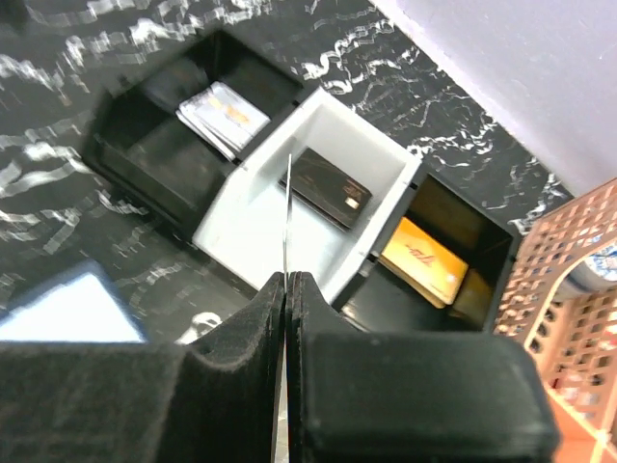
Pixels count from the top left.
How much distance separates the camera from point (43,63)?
374mm.
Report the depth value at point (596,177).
524mm.
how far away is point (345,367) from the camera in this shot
34mm.
